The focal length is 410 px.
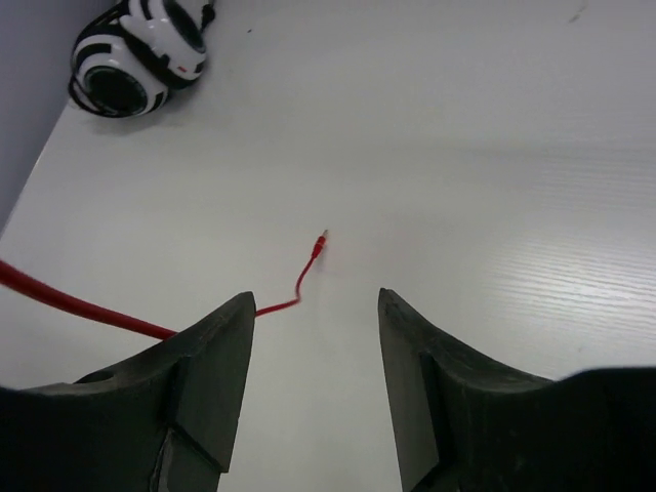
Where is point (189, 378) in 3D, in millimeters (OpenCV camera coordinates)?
(-29, 27, 84)

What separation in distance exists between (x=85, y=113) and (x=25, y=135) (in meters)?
0.130

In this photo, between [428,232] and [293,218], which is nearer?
[428,232]

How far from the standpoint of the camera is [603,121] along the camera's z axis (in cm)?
28.7

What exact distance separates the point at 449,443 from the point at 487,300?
22.8cm

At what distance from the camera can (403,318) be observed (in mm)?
113

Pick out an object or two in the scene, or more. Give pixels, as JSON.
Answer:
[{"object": "thin red cable", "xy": [297, 298]}]

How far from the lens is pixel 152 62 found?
0.427 metres

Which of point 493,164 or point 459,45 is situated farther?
point 459,45

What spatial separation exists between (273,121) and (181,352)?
0.361 meters

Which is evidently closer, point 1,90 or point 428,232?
point 428,232

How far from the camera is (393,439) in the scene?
0.270 metres

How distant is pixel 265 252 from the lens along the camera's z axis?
14.29 inches

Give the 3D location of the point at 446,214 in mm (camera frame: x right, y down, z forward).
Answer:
(89, -26, 310)

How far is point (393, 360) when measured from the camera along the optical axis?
12.3cm

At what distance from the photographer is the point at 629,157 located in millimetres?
271

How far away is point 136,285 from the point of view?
16.26 inches

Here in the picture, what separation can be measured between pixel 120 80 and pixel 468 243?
398 mm
